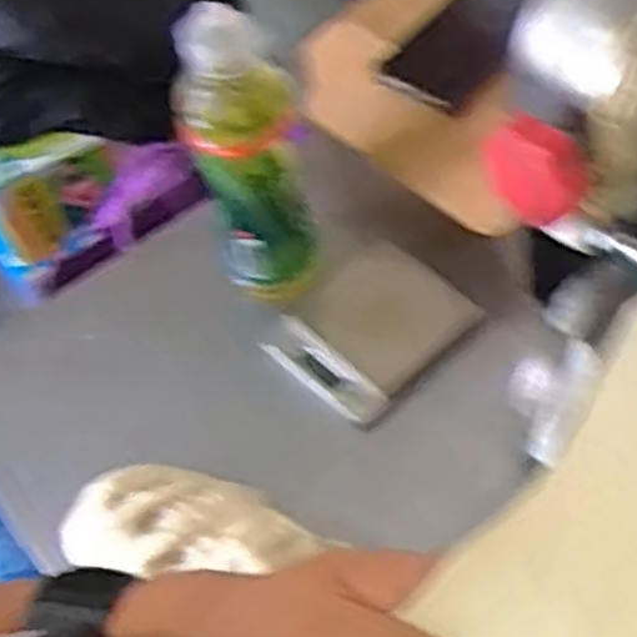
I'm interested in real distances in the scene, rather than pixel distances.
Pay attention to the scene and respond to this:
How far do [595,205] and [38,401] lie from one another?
1.555 feet

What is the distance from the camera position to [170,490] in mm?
604

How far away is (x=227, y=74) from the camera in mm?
592

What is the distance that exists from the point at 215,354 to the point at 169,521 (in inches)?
7.14

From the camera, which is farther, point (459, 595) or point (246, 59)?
point (246, 59)

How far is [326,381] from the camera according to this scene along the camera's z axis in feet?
2.25

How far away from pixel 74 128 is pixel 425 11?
1.341 feet

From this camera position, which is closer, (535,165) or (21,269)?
(535,165)

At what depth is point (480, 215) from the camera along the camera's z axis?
2.182 ft

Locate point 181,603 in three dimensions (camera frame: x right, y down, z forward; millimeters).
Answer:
(-49, 104, 363)

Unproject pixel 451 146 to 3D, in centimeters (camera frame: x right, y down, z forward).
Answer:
(9.4, -12.0, 68.0)

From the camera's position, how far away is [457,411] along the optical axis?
0.73 metres

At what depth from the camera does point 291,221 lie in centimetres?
68.5

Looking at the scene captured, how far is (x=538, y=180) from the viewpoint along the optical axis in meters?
0.35

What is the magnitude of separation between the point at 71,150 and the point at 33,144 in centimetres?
3.6

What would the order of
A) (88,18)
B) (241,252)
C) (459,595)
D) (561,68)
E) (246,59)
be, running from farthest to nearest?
(88,18)
(241,252)
(246,59)
(561,68)
(459,595)

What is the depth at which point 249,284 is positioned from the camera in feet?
2.39

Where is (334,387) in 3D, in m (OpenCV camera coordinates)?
(0.012, 0.048, 0.677)

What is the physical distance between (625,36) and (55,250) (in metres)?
0.82

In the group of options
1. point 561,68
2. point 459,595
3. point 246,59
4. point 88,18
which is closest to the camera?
point 459,595

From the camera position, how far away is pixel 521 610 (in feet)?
1.06

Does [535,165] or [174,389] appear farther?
[174,389]
